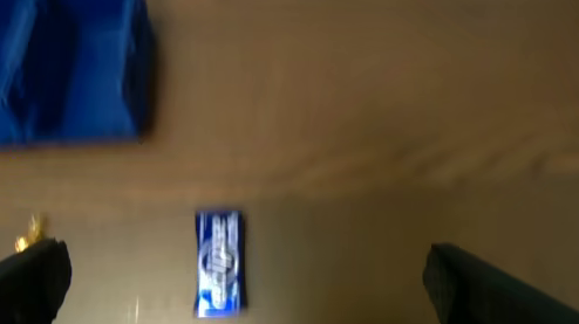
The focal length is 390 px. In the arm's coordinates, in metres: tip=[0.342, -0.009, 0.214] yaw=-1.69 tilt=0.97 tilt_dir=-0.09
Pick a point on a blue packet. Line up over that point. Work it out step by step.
Blue packet: at (220, 290)
Going straight down, the gripper lands at: (261, 296)
Offset right in the picture ≈ -0.029 m
Offset up in the picture ≈ 0.002 m
Picture right, in the arm's axes = (cos(yaw), sin(yaw)) = (cos(-1.69), sin(-1.69)) = (-0.119, -0.993)
Picture up, in the arm's axes = (-sin(yaw), cos(yaw)) = (0.993, -0.119)
Move = offset right * picture right + offset up * picture up = -0.029 * (-0.119, -0.993) + 0.002 * (0.993, -0.119) = (0.005, 0.029) m
New position = tip + move = (0.342, -0.009) + (0.005, 0.029) = (0.347, 0.020) m
Length of the move = sqrt(0.005^2 + 0.029^2) = 0.029 m
Lined up before the move (within 0.02 m)? 0.029 >= 0.02, so no
